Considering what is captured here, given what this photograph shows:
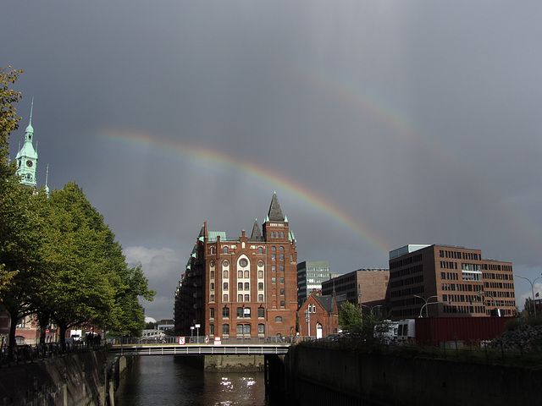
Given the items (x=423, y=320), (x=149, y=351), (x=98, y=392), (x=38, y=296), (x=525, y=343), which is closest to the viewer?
(x=525, y=343)

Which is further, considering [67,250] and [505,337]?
[67,250]

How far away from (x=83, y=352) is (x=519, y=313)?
40.7 m

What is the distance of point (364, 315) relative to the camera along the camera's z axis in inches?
1941

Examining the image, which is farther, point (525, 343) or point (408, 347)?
point (408, 347)

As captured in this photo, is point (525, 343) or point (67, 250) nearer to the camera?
point (525, 343)

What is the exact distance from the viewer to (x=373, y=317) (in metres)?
49.3

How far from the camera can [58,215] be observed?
48719mm

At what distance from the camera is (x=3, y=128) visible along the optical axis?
75.7 feet

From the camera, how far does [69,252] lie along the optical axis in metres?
41.8

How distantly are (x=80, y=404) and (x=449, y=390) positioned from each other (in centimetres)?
3092

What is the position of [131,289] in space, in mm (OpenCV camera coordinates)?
(-18490, 11521, 68625)

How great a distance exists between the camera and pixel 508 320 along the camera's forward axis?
4181 cm

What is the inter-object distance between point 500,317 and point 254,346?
3859 centimetres

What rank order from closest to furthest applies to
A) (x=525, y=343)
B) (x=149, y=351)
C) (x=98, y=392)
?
(x=525, y=343) → (x=98, y=392) → (x=149, y=351)

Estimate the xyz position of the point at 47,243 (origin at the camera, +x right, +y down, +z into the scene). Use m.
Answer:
(-15.70, 2.83, 36.38)

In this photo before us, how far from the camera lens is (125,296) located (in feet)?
226

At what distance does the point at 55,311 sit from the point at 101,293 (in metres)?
4.56

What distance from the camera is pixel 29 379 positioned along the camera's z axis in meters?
30.4

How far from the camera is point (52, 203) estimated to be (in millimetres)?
52406

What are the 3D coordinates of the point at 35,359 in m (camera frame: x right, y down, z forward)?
(-16.28, 10.78, 35.69)

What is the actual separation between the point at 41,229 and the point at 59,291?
5583 millimetres

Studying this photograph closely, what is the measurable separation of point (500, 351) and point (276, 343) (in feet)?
170
